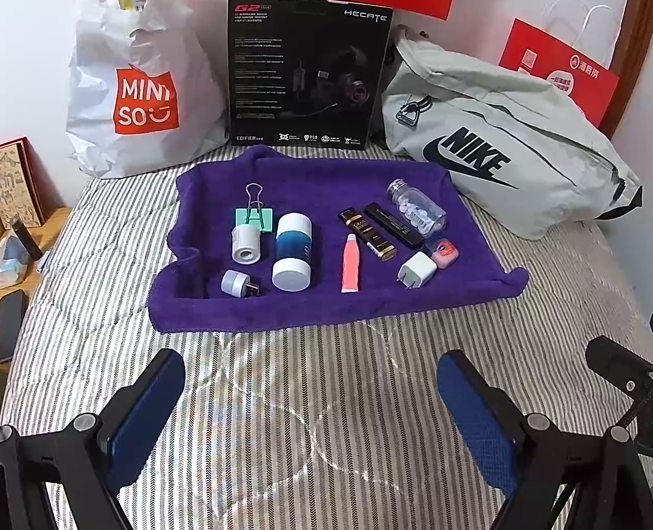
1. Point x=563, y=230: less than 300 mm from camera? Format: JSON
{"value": false}
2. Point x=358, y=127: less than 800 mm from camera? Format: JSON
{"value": true}
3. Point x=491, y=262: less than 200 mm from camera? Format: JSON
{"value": false}
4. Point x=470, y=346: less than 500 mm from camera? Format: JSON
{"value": true}
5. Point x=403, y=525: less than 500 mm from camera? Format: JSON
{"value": true}
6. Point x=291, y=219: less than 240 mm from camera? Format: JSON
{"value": false}
